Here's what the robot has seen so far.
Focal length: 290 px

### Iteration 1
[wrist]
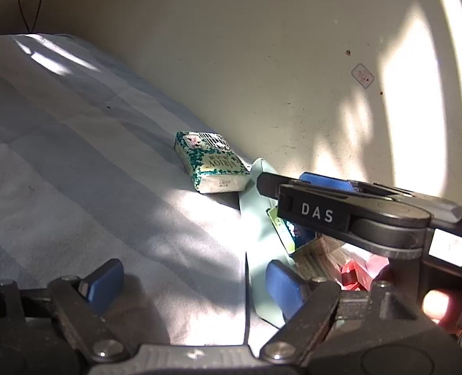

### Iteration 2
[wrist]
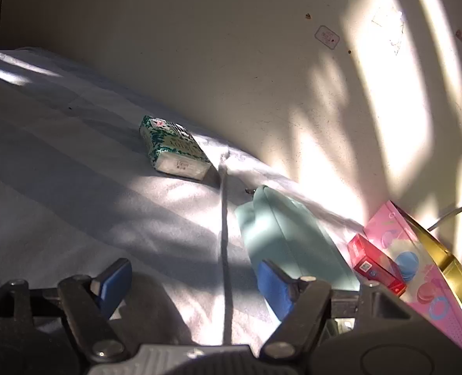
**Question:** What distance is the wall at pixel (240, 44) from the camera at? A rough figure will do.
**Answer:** 38cm.

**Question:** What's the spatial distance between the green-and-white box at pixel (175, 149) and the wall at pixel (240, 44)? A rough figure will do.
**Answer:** 22cm.

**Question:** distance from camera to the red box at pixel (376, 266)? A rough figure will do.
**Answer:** 32cm.

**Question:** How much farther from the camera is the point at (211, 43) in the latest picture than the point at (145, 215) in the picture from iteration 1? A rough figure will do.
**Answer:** 18cm.

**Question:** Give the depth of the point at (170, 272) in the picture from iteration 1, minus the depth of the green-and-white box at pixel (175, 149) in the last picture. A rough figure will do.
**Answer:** -8cm.

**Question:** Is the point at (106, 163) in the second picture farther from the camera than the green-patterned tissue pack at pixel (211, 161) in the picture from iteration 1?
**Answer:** No.

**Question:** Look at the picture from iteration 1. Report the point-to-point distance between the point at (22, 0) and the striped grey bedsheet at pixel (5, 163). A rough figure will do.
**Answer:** 44cm.

